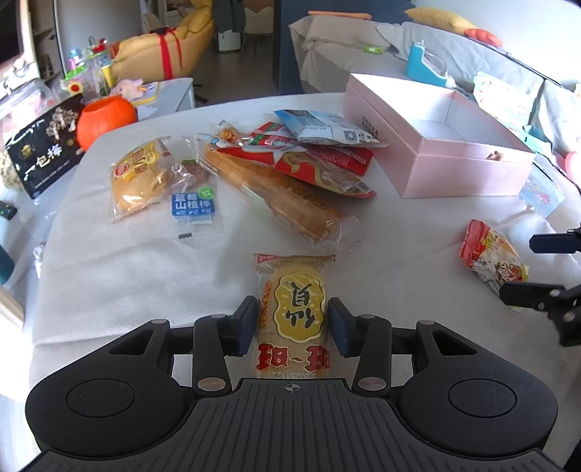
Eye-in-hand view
Question: Determine the additional camera distance of pixel (235, 58) over pixel (345, 191). Report lengths in centimeters. Answer in a sentence.
Answer: From the viewpoint, pixel (235, 58) is farther than pixel (345, 191) by approximately 249.8 centimetres.

Question: How far into the scene is pixel (185, 134), counting from the camera? Report lengths in centimeters. Answer in a sentence.
Answer: The range from the camera to pixel (185, 134) is 31.1 centimetres.

Question: Give me the depth of pixel (261, 93). Report lengths in centimeters. Answer in a sentence.
Answer: By my estimate, pixel (261, 93) is 181.7 centimetres from the camera.

Question: What's the camera depth reading for pixel (357, 291)? Report lengths in centimeters. Answer in a sentence.
Answer: The estimated depth of pixel (357, 291) from the camera is 17.3 centimetres.

Question: How far does the camera sit from pixel (456, 175)? Report lengths in centimeters. Answer in a sentence.
Answer: The picture puts pixel (456, 175) at a depth of 22.6 centimetres.

